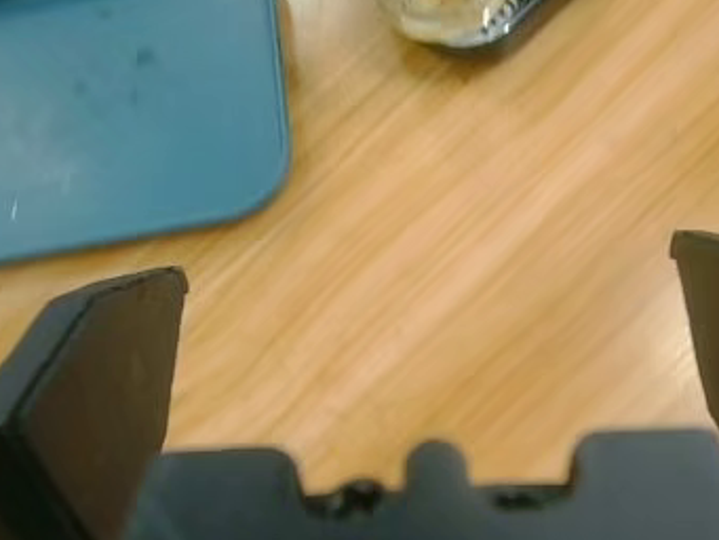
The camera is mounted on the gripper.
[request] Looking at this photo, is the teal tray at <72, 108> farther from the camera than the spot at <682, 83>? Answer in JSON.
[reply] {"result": true}
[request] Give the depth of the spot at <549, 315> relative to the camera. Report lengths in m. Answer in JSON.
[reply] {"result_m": 0.270}
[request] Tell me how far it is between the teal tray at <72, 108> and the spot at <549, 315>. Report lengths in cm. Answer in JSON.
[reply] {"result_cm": 27.4}
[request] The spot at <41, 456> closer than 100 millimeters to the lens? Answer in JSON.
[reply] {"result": true}
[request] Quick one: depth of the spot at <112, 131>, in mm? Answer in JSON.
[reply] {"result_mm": 349}
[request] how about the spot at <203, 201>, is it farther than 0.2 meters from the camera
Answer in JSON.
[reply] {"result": true}
